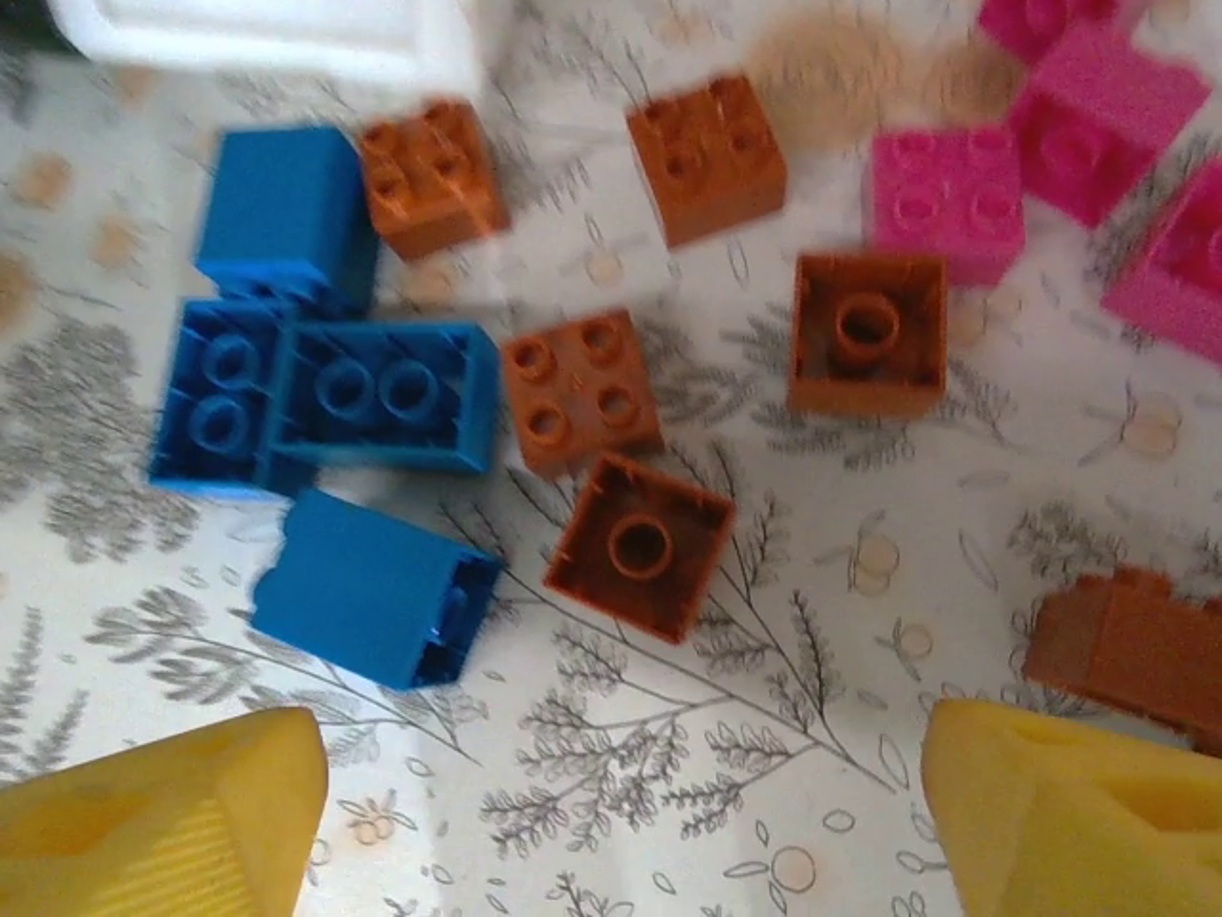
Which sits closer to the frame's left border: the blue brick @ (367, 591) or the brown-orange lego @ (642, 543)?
the blue brick
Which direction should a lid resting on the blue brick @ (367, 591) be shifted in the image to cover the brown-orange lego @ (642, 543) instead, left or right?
right
